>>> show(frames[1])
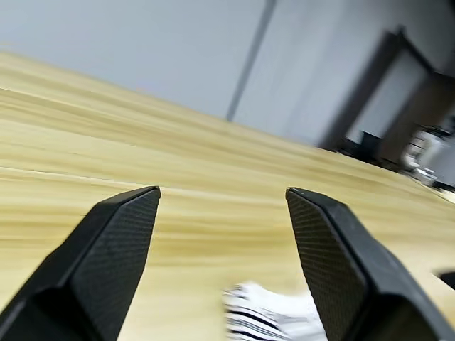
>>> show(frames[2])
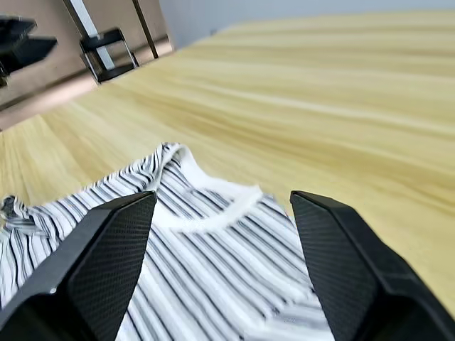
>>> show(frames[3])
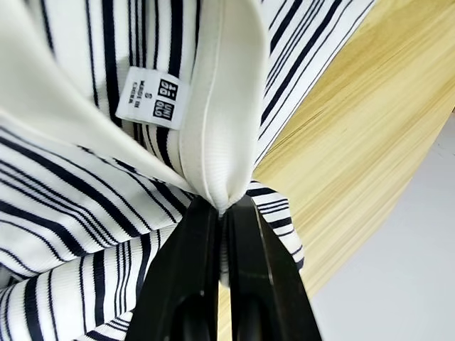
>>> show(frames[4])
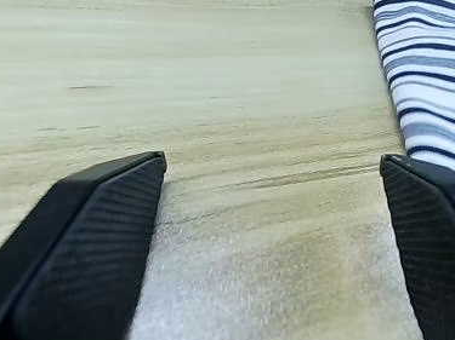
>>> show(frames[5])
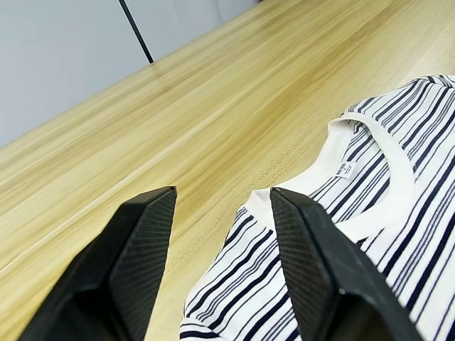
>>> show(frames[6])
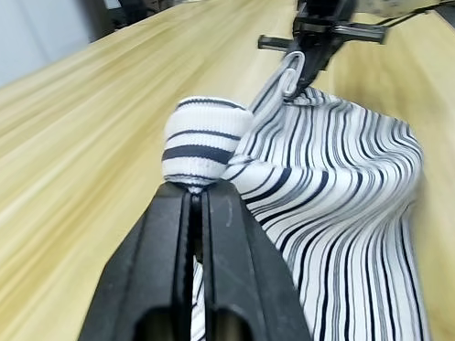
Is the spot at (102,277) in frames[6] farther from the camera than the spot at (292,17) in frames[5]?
Nope
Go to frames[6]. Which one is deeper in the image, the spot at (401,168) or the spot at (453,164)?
spot at (453,164)
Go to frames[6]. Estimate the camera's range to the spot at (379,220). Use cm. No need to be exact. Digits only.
24
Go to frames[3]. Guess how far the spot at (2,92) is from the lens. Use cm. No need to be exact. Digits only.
6
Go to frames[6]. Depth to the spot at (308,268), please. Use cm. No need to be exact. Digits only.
21
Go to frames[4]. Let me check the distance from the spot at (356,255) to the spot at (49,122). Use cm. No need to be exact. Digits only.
10
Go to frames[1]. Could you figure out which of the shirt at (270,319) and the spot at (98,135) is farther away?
spot at (98,135)
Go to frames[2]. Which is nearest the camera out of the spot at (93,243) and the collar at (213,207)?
spot at (93,243)
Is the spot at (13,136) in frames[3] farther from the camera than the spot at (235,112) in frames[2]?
Nope
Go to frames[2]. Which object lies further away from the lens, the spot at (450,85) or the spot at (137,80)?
spot at (137,80)
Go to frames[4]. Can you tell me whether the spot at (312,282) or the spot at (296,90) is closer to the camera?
spot at (312,282)
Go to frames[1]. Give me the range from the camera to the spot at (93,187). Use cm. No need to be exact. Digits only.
30
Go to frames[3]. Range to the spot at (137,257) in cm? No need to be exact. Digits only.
10
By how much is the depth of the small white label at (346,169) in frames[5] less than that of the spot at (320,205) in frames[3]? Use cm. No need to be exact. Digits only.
7
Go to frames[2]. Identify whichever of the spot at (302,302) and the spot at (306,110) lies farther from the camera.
spot at (306,110)
